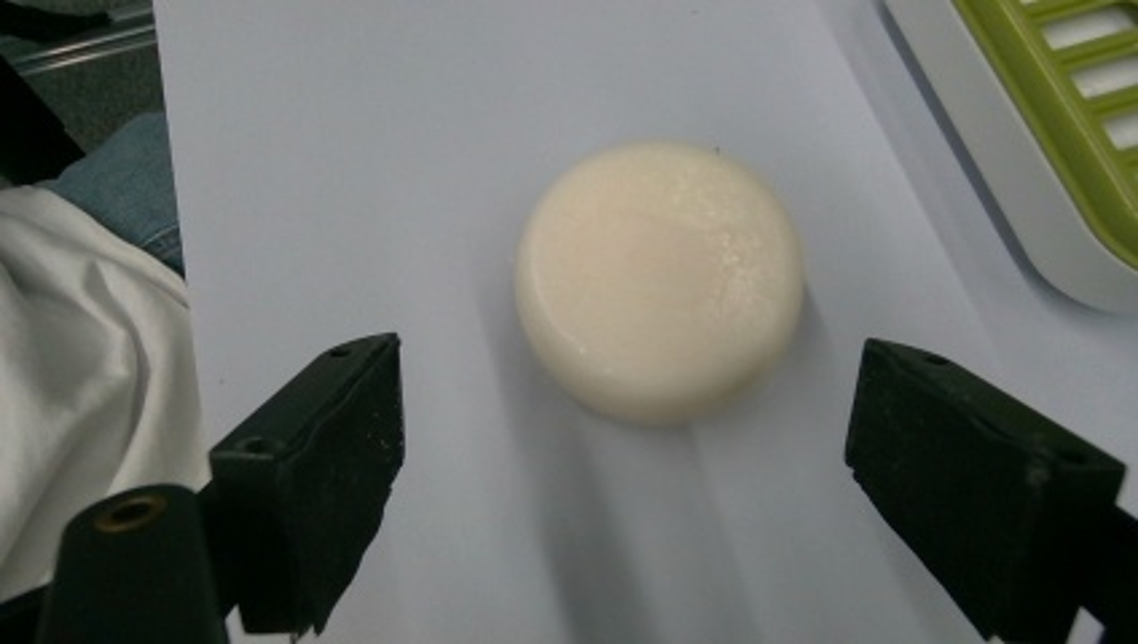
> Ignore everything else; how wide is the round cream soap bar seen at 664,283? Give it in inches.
2.4 in
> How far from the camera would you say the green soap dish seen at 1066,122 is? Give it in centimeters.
13.1 cm
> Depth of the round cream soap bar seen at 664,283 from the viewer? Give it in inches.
4.7 in
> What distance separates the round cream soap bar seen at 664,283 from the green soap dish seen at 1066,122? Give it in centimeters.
10.1 cm
